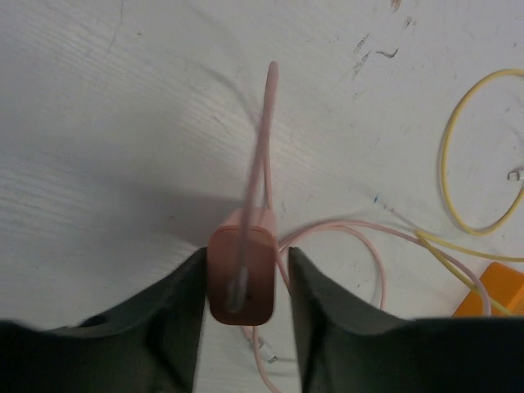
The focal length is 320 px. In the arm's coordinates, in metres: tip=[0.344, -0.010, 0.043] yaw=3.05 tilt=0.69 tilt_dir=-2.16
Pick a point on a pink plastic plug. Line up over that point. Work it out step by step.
Pink plastic plug: pixel (241, 271)
Spot straight below the gripper: (249, 251)
Gap right in the picture ≈ -0.011 m
Gap up in the picture ≈ 0.003 m
Picture right, in the arm's axes = (cos(yaw), sin(yaw)) = (cos(3.05), sin(3.05)) = (-0.996, 0.091)
Picture up, in the arm's axes = (-sin(yaw), cos(yaw)) = (-0.091, -0.996)
Move = gap right × picture right + gap up × picture up = -0.011 × (-0.996, 0.091) + 0.003 × (-0.091, -0.996) = (0.011, -0.004) m
Goal = tip + move = (0.344, -0.010) + (0.011, -0.004) = (0.355, -0.014) m
Distance to move = √(0.011² + (-0.004)²) = 0.012 m
Lined up to begin with (within 0.02 m)? 0.012 < 0.02, so yes
